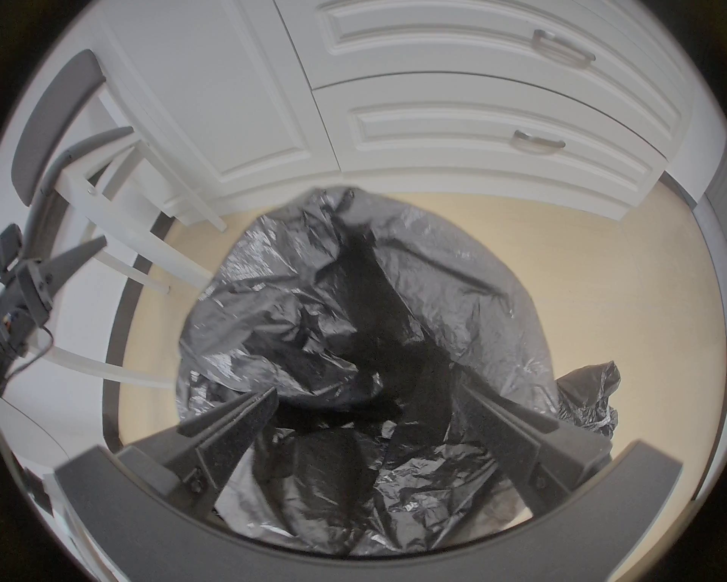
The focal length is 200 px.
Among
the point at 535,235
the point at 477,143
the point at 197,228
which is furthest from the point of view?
the point at 197,228

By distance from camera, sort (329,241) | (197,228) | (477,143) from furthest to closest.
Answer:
(197,228) → (477,143) → (329,241)

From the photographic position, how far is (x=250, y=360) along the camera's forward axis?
0.119 m

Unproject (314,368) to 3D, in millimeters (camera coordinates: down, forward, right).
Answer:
(58, 138, -37)

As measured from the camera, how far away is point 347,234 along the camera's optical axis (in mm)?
130

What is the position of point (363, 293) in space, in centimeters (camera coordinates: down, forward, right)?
(0.1, 14.0, 0.0)

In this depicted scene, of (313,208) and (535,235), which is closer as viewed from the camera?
(313,208)

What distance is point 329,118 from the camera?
28.0 cm

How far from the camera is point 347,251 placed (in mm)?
136

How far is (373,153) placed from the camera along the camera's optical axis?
343 millimetres

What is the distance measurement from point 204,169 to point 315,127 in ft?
1.161

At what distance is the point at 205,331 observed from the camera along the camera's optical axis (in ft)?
0.389

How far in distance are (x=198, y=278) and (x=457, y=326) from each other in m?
0.357

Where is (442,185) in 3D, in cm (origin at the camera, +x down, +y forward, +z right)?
(-24.1, 39.4, 17.9)

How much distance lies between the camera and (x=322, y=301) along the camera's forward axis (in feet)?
0.472

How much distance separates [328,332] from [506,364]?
0.118 metres

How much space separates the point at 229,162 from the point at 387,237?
1.709ft

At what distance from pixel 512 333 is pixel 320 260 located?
0.122 metres

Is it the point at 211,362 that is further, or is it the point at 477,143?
the point at 477,143

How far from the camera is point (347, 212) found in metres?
0.123

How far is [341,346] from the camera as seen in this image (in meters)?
0.149

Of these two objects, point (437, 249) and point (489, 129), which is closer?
point (437, 249)

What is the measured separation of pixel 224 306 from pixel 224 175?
1.678ft
